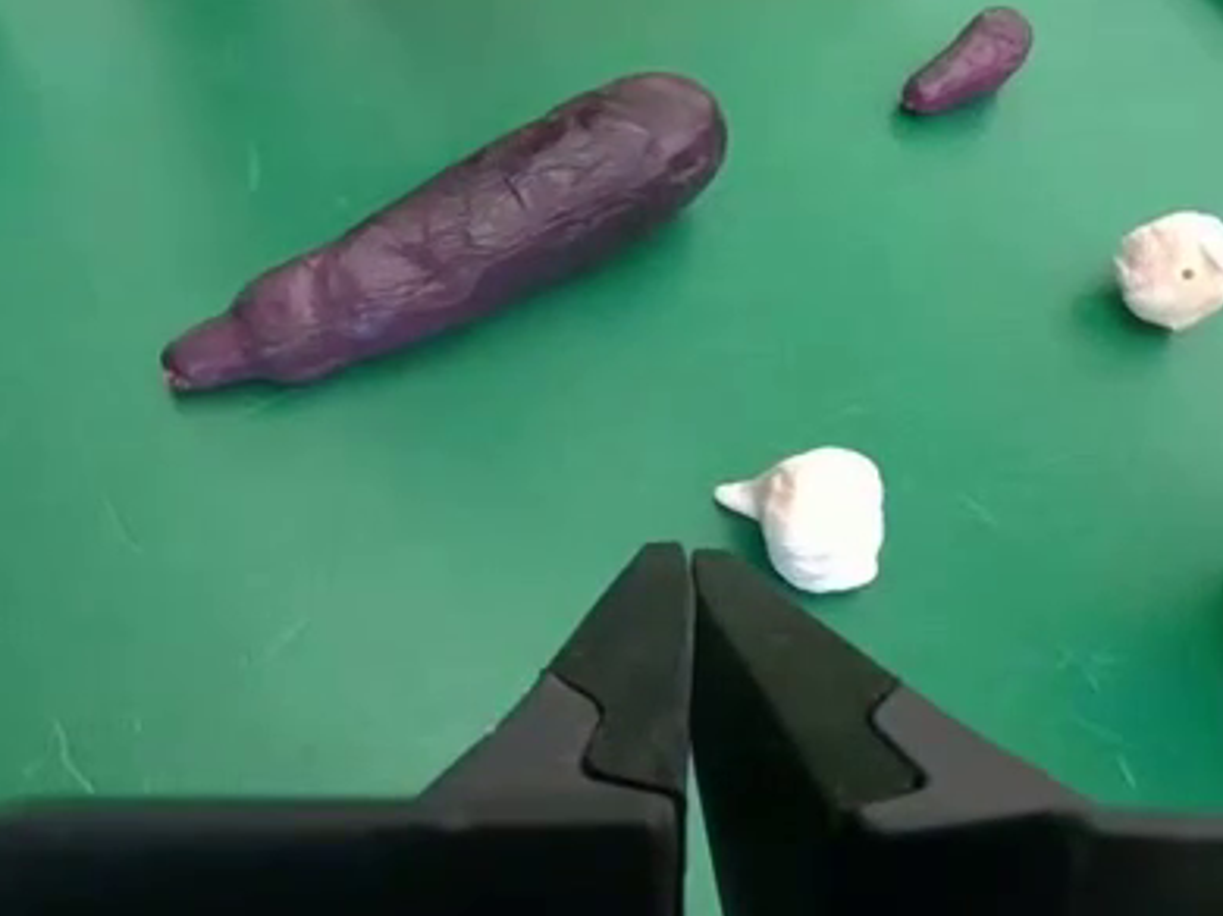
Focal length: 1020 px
<question>Hey, how wide's the garlic bulb @ 816,497, in cm? Round it.</question>
<answer>around 3 cm</answer>
<question>Can you estimate how wide the long purple eggplant @ 591,174 actually is, in cm? Round it.</question>
<answer>around 3 cm</answer>
<question>Please estimate the real-world length of the long purple eggplant @ 591,174, taking its longest visible dimension. (Unit: cm) Round it.</question>
<answer>around 15 cm</answer>
<question>The garlic bulb @ 816,497 and the small eggplant @ 983,58: which one is nearer to the camera?</question>
<answer>the garlic bulb</answer>
